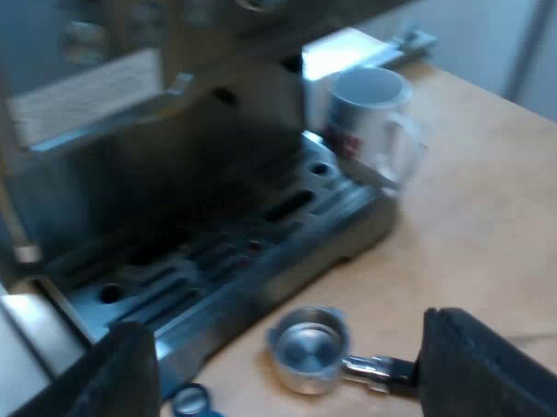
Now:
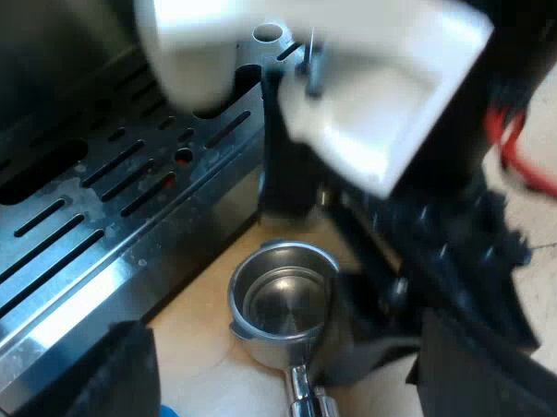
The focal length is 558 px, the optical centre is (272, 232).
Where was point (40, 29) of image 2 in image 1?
[172, 156]
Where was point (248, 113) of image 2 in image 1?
[301, 223]
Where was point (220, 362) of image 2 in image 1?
[262, 390]
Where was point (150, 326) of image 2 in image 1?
[211, 359]
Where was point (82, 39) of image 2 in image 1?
[196, 163]
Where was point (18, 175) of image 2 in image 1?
[144, 247]
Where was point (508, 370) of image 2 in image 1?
on the gripper
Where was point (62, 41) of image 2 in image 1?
[183, 164]
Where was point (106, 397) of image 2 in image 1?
on the gripper
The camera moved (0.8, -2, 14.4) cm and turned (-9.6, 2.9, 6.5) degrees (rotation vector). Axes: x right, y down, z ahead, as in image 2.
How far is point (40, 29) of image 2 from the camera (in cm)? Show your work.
Same point in image 1: (172, 156)
Lens distortion: small
With the camera's turn undone = (172, 156) rotated by (9.6, -2.9, -6.5) degrees = (124, 71)
Shift in x = 124 - 40 = 84 px
Pixels from centre = 124 - 272 = -148 px
Depth = (focal length * move right - pixels from centre * move ahead) / shift = (558 * 0.8 - (-148) * 14.4) / 84 = (446.4 - (-2131.2)) / 84 = 2577.6 / 84 = 30.7 cm
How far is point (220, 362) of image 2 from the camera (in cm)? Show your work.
Same point in image 1: (262, 390)
Lens distortion: small
With the camera's turn undone = (262, 390) rotated by (9.6, -2.9, -6.5) degrees = (247, 295)
Shift in y = 295 - 362 = -67 px
Pixels from centre = 295 - 232 = 63 px
Depth = (focal length * move down - pixels from centre * move ahead) / shift = (558 * (-2) - 63 * 14.4) / (-67) = (-1116 - 907.2) / (-67) = -2023.2 / (-67) = 30.2 cm
